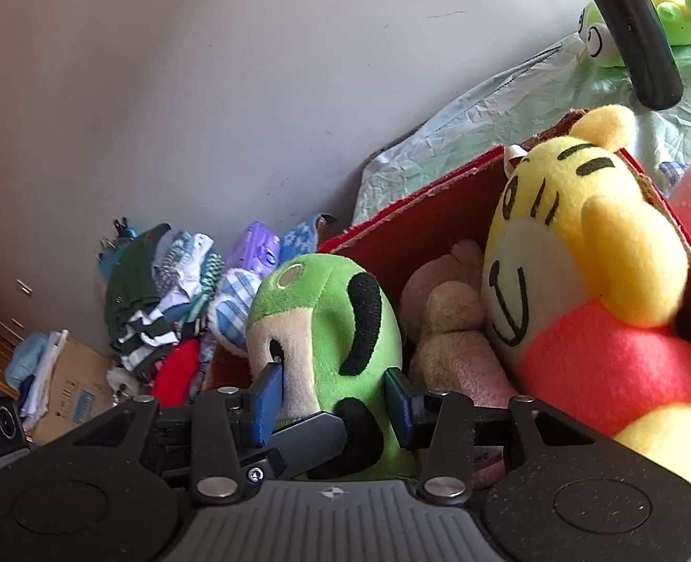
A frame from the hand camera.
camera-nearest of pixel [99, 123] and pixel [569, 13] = pixel [569, 13]
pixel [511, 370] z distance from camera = 0.152 m
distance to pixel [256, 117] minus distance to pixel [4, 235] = -0.379 m
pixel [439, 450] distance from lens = 0.068 m
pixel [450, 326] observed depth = 0.176 m
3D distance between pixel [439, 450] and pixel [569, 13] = 0.642 m
